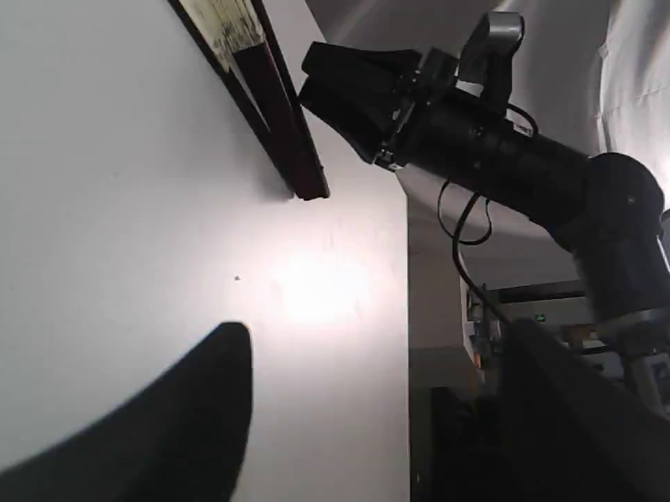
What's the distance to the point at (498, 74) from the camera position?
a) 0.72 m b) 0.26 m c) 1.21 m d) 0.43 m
d
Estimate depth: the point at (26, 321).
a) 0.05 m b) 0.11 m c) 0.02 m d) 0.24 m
d
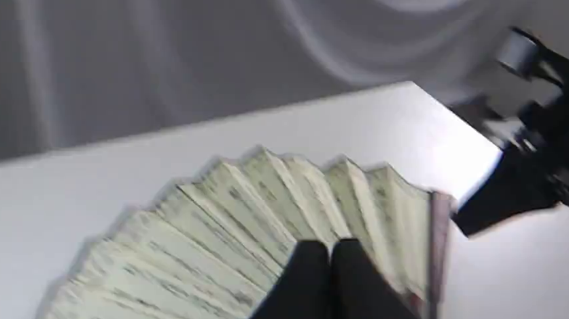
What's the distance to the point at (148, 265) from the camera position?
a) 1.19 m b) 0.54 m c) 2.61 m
b
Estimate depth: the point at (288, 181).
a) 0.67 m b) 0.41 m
a
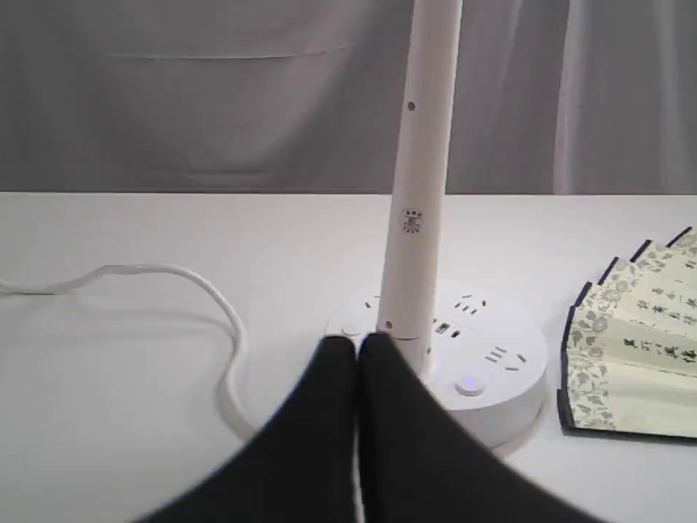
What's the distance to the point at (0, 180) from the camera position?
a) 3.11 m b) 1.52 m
b
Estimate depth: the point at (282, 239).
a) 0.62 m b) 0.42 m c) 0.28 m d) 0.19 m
a
